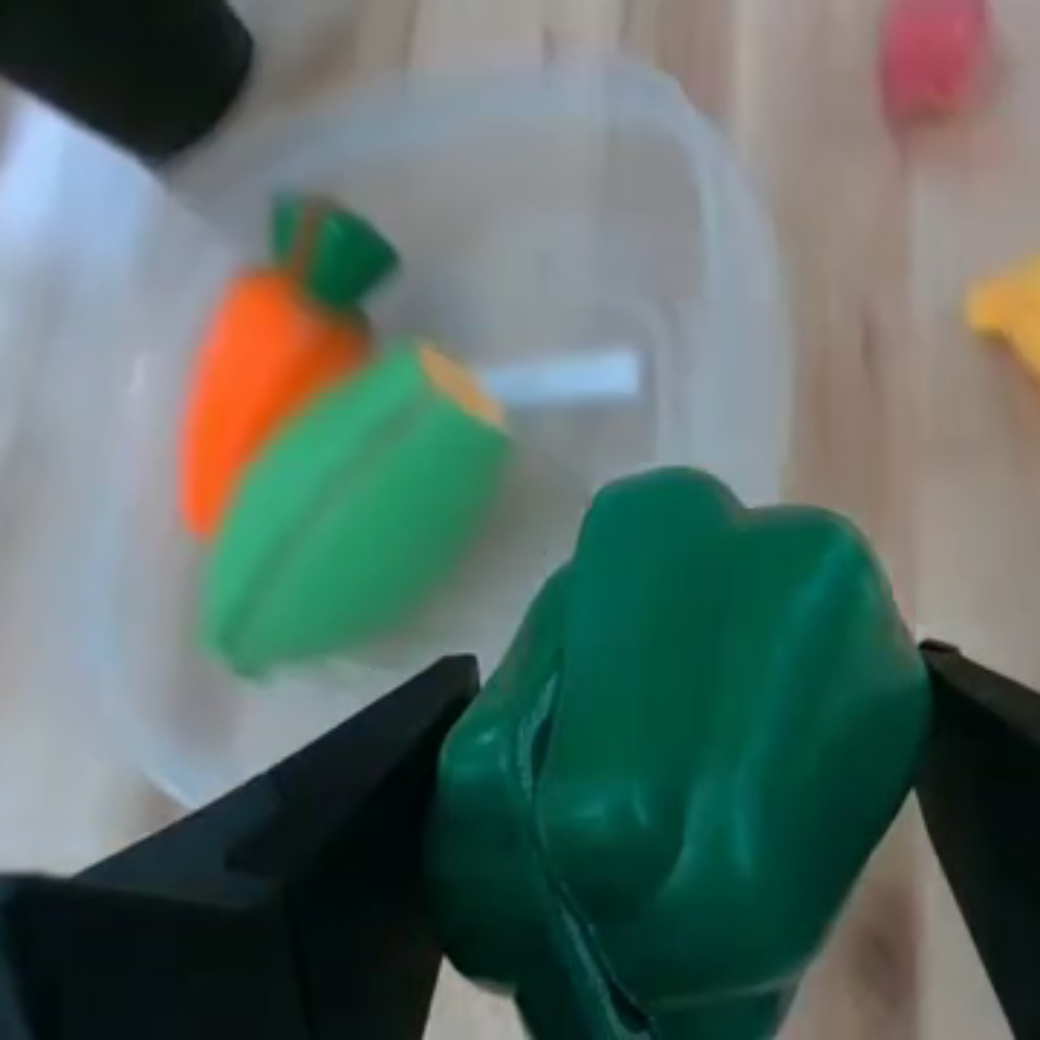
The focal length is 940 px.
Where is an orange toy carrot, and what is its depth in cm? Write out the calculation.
Location: (287, 333)
Edge pixels: (183, 503), (361, 222)
Span in the image = √((361 - 183)² + (503 - 222)²) = 333 px
Physical span ≈ 8.5 cm
Depth = focal length · physical span / span in the image = 940 · 8.5 / 333 = 24.0 cm
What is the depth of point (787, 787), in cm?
7.5
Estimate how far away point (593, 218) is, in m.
0.25
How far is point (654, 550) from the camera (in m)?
0.09
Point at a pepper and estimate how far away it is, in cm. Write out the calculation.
Location: (680, 755)
Edge pixels: (498, 671), (856, 871)
Span in the image = √((856 - 498)² + (871 - 671)²) = 410 px
Physical span ≈ 3.5 cm
Depth = focal length · physical span / span in the image = 940 · 3.5 / 410 = 8.0 cm
